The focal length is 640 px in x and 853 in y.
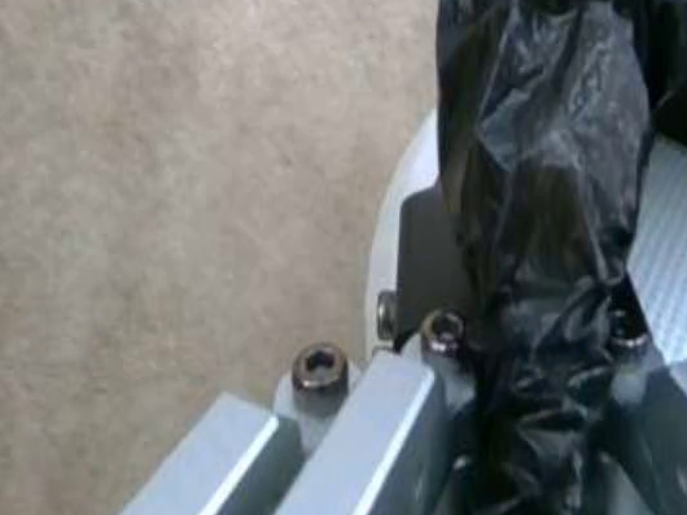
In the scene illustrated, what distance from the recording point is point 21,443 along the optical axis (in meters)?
0.382

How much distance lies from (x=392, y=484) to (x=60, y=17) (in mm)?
403

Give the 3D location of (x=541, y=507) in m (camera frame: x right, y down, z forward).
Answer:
(0.028, 0.027, 0.089)

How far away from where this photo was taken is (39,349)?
389 millimetres

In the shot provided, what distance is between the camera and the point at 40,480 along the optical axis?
15.07 inches

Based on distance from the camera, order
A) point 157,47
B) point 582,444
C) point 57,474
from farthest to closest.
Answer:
point 157,47 → point 57,474 → point 582,444

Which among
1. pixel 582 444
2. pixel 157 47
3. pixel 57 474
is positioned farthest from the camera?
pixel 157 47

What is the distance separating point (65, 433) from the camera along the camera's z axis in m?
0.388

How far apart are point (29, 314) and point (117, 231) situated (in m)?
0.057

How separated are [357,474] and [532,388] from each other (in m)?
0.030

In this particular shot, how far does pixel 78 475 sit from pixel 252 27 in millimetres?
234

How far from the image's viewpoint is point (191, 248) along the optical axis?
419 millimetres

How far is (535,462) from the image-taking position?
90 millimetres

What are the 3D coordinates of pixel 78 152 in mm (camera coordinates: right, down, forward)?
(-159, -49, 407)

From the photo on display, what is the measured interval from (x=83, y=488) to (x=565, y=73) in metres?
0.364

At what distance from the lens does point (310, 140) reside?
450mm

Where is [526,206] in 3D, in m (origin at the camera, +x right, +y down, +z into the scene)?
(0.027, -0.006, 0.092)

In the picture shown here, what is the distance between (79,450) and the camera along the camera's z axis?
38.9 cm

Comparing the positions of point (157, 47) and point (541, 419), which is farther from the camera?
point (157, 47)

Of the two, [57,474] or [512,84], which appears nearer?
[512,84]

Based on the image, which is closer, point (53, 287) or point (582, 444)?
point (582, 444)

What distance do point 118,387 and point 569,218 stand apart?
1.157 ft

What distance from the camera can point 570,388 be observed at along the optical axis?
0.091 meters
